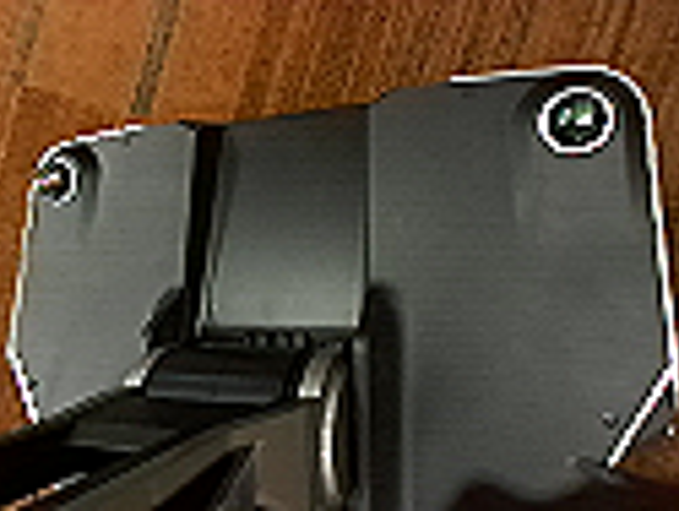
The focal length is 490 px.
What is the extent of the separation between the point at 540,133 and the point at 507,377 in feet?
0.651

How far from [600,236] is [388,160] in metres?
0.180

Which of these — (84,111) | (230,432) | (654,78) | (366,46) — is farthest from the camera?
(84,111)

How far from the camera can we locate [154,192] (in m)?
0.508

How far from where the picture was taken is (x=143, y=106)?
0.859 metres

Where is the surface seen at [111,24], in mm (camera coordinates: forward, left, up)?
(887, 411, 418)

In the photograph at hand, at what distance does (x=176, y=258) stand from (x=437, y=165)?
0.270m

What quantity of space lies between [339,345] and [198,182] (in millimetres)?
236

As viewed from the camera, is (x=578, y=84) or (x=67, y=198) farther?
(x=67, y=198)

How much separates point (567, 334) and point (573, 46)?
45.9 cm

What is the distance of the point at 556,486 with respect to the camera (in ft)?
1.209

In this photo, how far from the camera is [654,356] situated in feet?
1.182

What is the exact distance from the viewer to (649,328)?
0.363 metres

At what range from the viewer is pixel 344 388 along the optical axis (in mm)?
363

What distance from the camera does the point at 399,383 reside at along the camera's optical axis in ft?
1.314

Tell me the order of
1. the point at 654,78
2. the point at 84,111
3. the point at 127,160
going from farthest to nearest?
the point at 84,111 > the point at 654,78 > the point at 127,160

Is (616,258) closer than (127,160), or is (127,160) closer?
(616,258)

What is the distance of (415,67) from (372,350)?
47.3 centimetres

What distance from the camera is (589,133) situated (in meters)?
0.386

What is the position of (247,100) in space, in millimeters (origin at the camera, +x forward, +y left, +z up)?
(798, 149, 252)

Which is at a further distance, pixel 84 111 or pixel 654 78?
pixel 84 111

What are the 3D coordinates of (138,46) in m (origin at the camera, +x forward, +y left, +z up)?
(0.865, 0.353, 0.369)

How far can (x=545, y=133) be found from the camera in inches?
15.60
